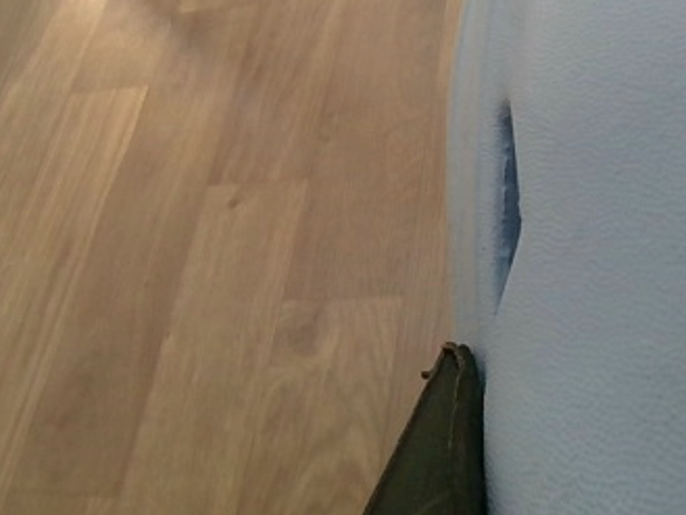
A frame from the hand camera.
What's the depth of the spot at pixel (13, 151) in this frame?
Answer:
It's about 7.5 cm away.
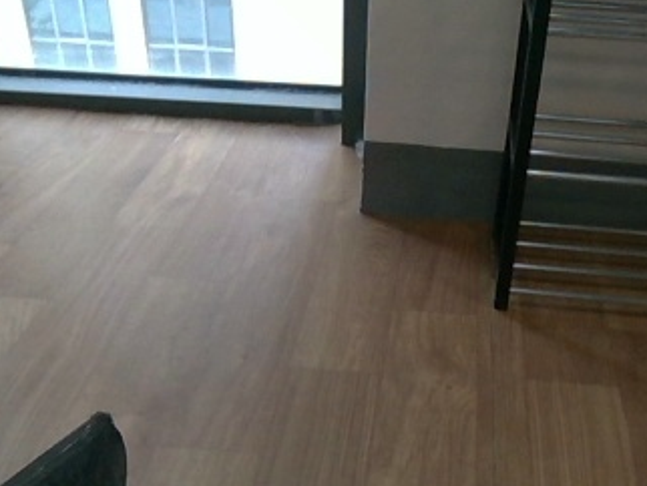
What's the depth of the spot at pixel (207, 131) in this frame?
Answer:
It's about 152.6 cm away.
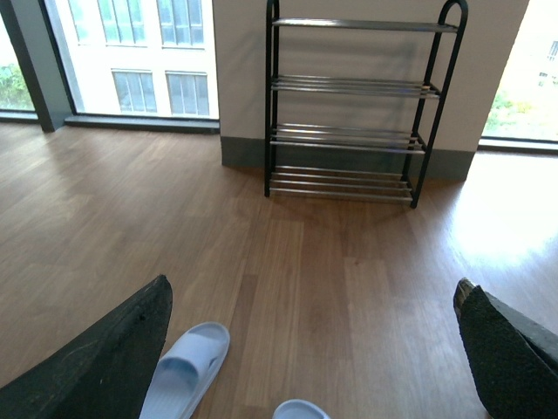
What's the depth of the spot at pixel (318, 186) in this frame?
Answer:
It's about 124.1 cm away.
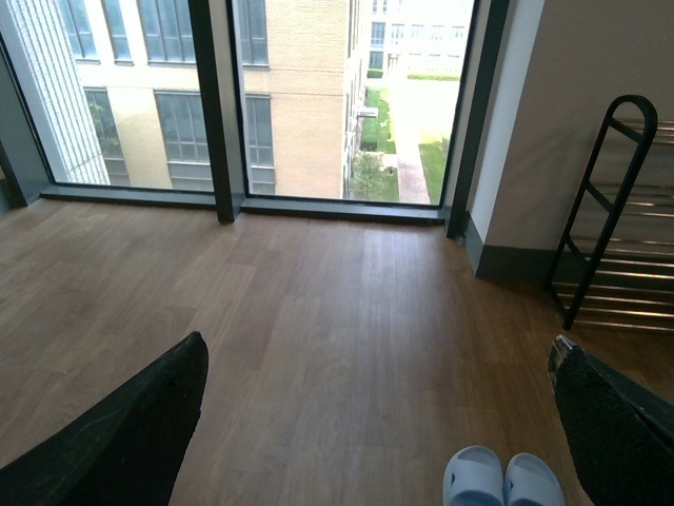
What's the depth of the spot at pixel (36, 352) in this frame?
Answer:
It's about 8.0 cm away.
